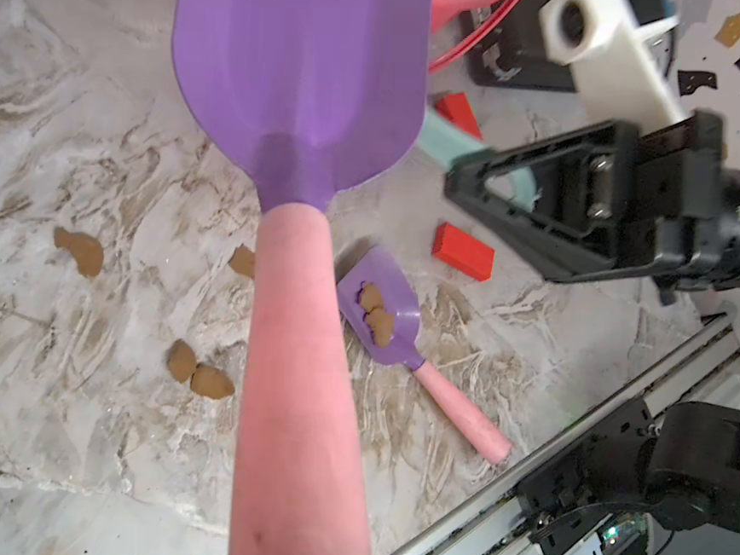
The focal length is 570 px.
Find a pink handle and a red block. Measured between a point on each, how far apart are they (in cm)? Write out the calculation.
Pink handle: pixel (458, 407), depth ≈ 48.9 cm
Red block: pixel (458, 246), depth ≈ 53.7 cm
Difference across the image ≈ 13.2 cm
Depth difference = 53.7 − 48.9 = 4.8 cm
Distance = √(difference across the image² + depth difference²) = √(13.2² + 4.8²) = 14.0 cm
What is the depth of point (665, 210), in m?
0.25
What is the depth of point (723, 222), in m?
0.27
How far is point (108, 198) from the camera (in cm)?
41.9
